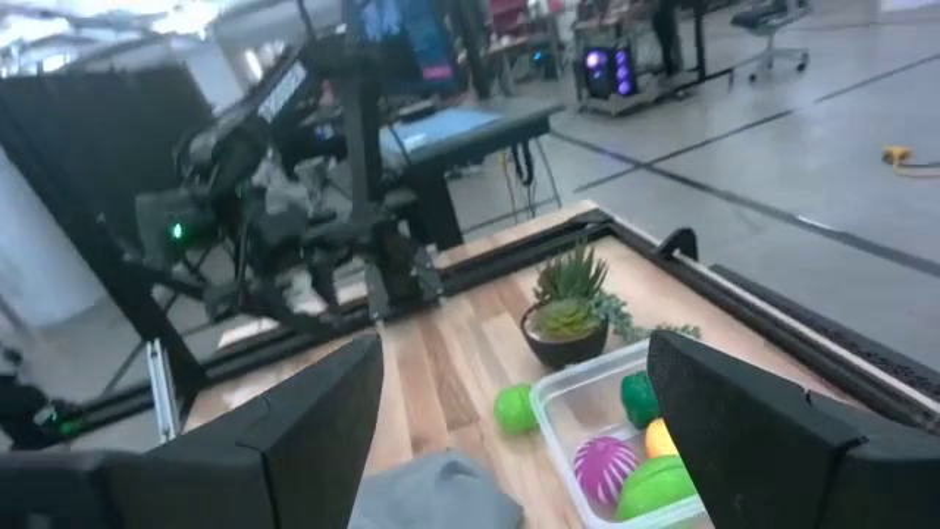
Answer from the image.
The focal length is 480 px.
Left/right offset of the spiky potted plant with respect to the end effector? Answer in a sentence. Answer: That's 88 mm right.
In 3D, how far are the fingertips from the green ball @ <514, 413>? Tell me briefly. Answer: About 398 mm straight-line.
How much more must the gripper move forward for its fingers to be level with the spiky potted plant? Tell me briefly. Answer: About 369 mm along the axis.
